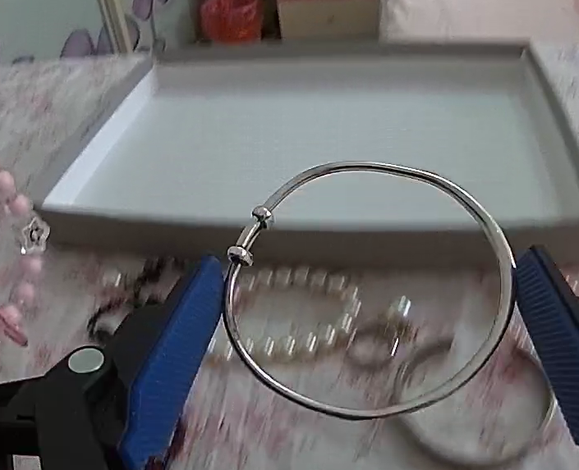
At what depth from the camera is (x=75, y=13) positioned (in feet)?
4.491

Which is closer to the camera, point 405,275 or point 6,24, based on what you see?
point 405,275

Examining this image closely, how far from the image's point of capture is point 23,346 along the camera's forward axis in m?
0.250

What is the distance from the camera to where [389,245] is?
0.238m

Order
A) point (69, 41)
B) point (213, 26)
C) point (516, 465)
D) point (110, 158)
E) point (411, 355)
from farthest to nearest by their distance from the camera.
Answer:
point (213, 26), point (69, 41), point (110, 158), point (411, 355), point (516, 465)

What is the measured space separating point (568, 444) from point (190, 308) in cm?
16.2

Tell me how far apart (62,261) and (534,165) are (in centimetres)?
30.1

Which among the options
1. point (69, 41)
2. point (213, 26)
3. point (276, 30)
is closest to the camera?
point (69, 41)

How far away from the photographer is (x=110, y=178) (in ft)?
1.142

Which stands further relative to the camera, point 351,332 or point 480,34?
point 480,34

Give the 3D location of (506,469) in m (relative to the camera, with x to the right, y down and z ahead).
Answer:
(0.079, 0.097, 0.172)

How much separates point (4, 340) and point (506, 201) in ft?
0.982

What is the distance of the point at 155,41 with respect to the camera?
183.5 cm

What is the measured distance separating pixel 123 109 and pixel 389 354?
0.950 ft

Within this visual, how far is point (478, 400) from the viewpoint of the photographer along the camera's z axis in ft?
0.643

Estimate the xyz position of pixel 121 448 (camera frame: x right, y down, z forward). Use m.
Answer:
(-0.026, 0.034, 0.071)

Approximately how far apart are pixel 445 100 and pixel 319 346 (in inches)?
8.70

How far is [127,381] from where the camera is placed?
82mm

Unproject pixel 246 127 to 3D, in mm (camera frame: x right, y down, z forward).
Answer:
(-32, -78, 369)

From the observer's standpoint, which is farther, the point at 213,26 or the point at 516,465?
the point at 213,26

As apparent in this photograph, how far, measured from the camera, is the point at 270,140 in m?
0.353

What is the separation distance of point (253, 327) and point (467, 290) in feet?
0.344

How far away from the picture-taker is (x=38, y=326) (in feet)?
0.853
